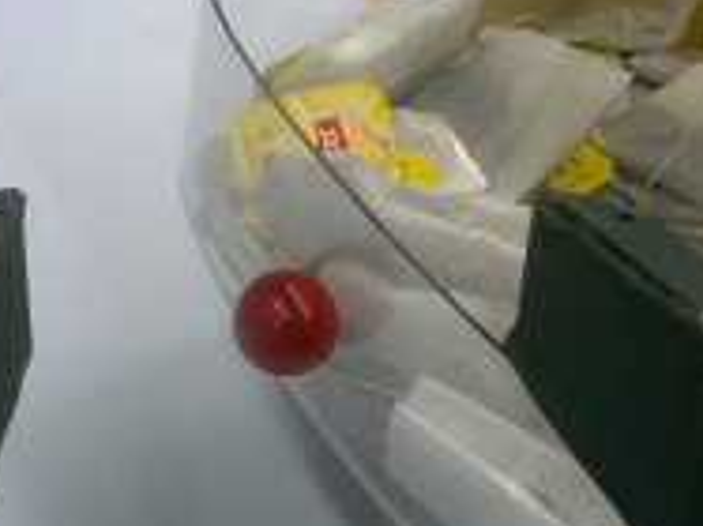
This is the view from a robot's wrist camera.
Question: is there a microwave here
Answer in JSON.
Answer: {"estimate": false}

